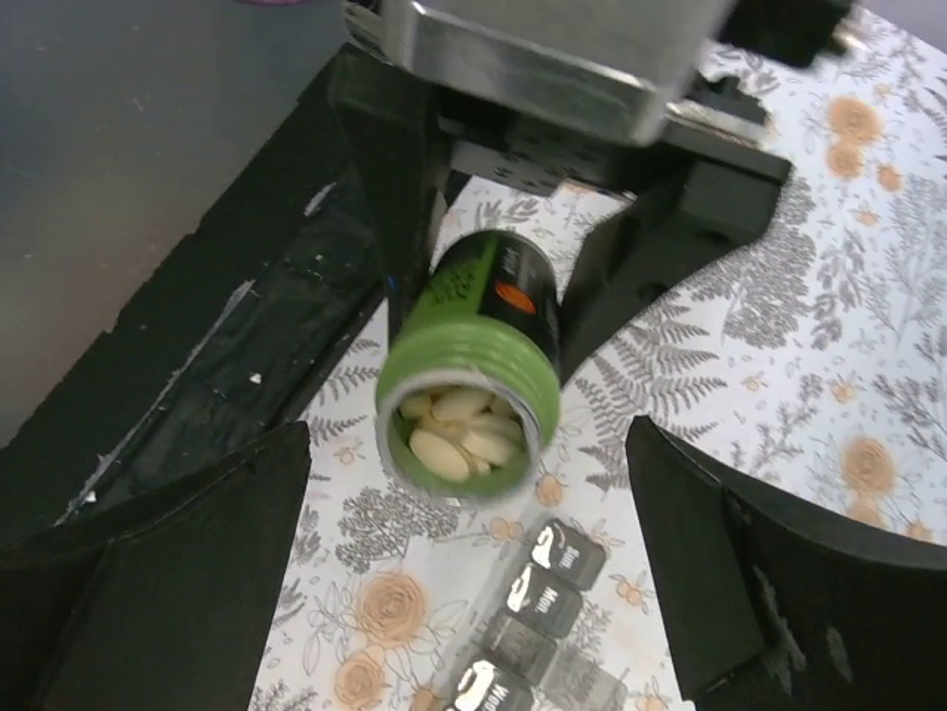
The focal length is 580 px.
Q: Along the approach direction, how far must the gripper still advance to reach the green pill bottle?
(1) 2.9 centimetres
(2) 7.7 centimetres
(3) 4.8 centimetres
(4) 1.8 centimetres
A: 4
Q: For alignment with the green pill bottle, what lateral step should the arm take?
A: right 0.3 centimetres
